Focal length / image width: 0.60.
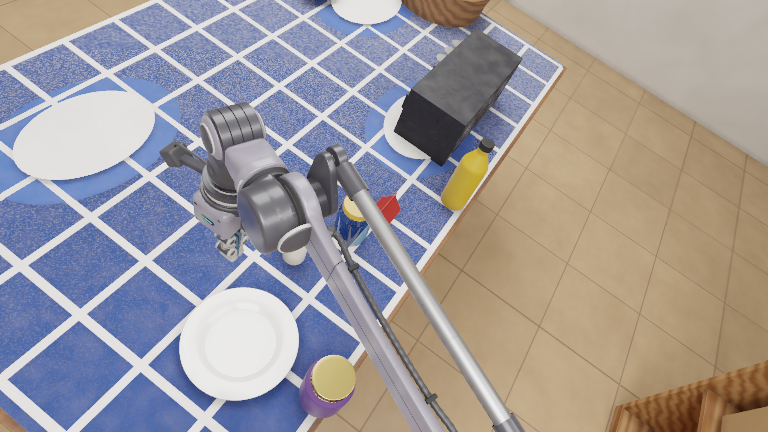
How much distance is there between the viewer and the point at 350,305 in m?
0.395

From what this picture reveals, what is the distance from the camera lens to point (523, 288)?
2098 millimetres

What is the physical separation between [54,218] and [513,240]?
1.817 metres

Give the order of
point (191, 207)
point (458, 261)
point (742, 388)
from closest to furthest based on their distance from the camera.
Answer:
point (191, 207)
point (742, 388)
point (458, 261)

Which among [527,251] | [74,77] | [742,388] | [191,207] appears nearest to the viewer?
[191,207]

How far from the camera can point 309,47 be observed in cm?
143.4

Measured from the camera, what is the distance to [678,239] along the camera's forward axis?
8.370ft

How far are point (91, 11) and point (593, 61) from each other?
3074mm

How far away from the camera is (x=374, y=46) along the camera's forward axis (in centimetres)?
152.2

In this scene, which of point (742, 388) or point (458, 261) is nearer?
point (742, 388)

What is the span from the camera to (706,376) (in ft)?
6.930

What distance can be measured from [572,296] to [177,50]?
1859 millimetres

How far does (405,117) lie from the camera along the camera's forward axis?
126.6 cm

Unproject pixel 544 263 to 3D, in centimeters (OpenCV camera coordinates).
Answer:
(75.5, 22.3, 220.8)

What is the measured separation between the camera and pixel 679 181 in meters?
2.832

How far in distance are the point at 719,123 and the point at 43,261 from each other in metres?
3.768

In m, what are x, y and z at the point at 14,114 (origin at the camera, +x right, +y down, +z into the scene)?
(-0.822, -0.226, 1.045)

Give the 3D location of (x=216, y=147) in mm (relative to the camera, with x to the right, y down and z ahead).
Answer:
(-155, -63, 434)

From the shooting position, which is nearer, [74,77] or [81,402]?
[81,402]

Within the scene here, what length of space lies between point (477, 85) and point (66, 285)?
1056mm

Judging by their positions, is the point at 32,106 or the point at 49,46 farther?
the point at 49,46

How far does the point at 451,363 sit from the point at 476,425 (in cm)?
23.2

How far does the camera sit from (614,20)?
3124 mm
